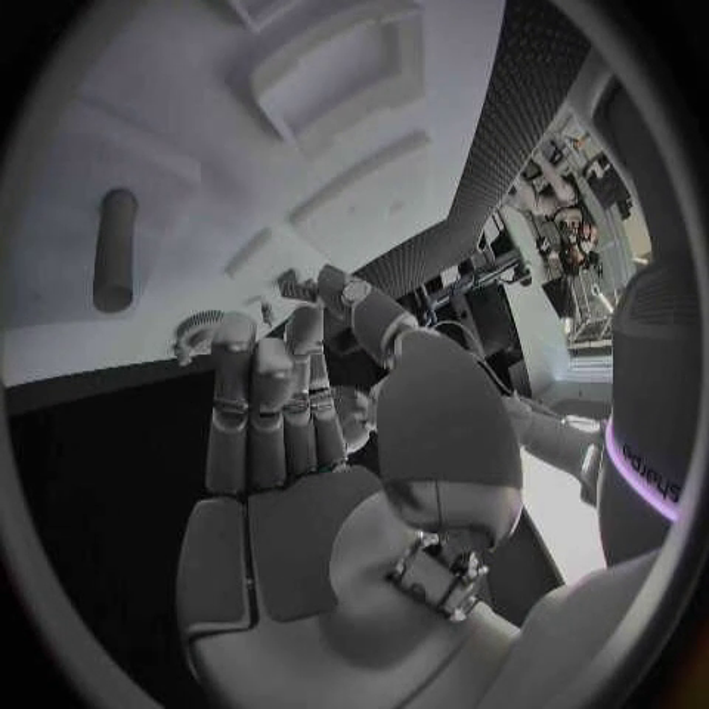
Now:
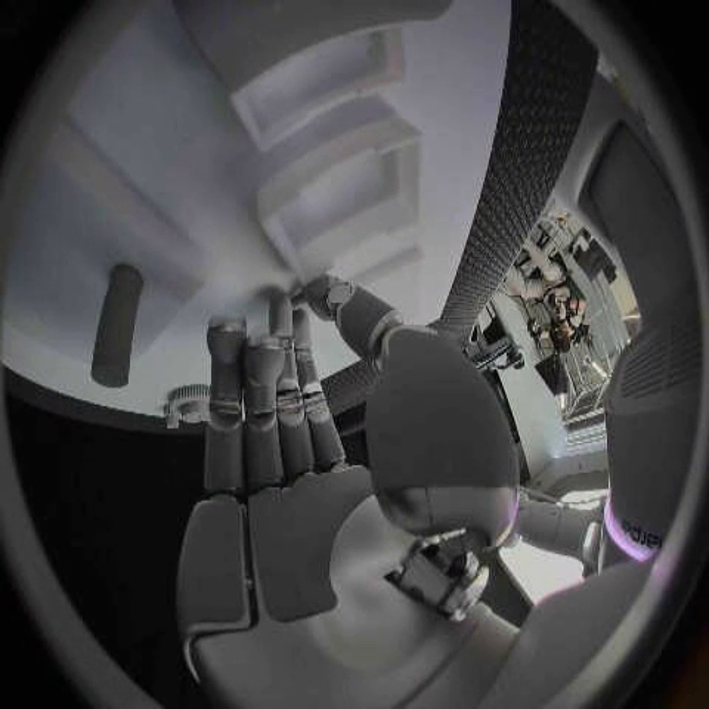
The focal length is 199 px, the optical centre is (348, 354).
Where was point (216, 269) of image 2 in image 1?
[212, 167]
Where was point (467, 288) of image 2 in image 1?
[476, 186]
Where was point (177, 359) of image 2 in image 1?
[181, 285]
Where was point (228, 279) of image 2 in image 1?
[226, 177]
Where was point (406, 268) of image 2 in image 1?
[413, 151]
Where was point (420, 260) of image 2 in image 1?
[427, 144]
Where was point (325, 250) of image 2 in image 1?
[327, 131]
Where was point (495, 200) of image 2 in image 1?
[505, 89]
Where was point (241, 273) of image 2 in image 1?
[239, 168]
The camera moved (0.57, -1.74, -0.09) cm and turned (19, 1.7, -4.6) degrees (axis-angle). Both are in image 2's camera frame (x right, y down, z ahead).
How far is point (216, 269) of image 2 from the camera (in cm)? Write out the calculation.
Match in image 1: (212, 167)
Lens distortion: too large to triangulate
Depth by eye ~ 8.8 cm
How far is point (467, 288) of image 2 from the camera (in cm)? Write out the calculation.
Match in image 1: (476, 186)
Lens distortion: too large to triangulate
Depth by eye ~ 24.0 cm
